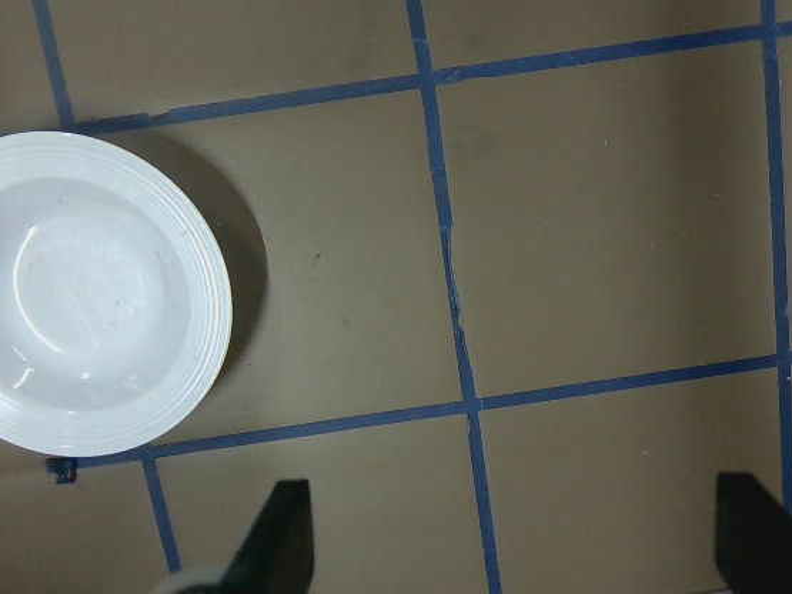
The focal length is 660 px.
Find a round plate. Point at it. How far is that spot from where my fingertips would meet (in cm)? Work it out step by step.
Where the fingertips would meet: at (509, 494), depth ~ 16.0 cm
Round plate: at (116, 293), depth ~ 46.2 cm
Forward = object depth - fingertip depth = 46.2 - 16.0 = 30.2 cm
Right of the fingertips ~ -25.5 cm
Down from the fingertips ~ -2.7 cm
Straight-line distance = sqrt(forward**2 + right**2 + down**2) = sqrt(30.2**2 + (-25.5)**2 + (-2.7)**2) = 39.6 cm
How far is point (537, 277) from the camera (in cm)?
48.2
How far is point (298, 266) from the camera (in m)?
0.47
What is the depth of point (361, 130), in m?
0.46
